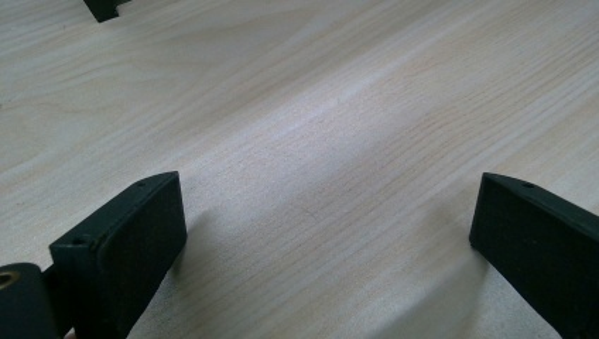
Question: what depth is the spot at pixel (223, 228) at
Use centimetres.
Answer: Its depth is about 10.8 cm.

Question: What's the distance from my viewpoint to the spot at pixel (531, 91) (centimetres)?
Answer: Its depth is about 12.9 cm.

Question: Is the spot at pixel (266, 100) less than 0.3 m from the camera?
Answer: Yes.

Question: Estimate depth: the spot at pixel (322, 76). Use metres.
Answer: About 0.134 m from the camera.

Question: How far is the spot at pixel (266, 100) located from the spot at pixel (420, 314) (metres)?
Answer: Close to 0.097 m.

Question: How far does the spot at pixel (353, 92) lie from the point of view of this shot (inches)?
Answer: 5.1 in from the camera.

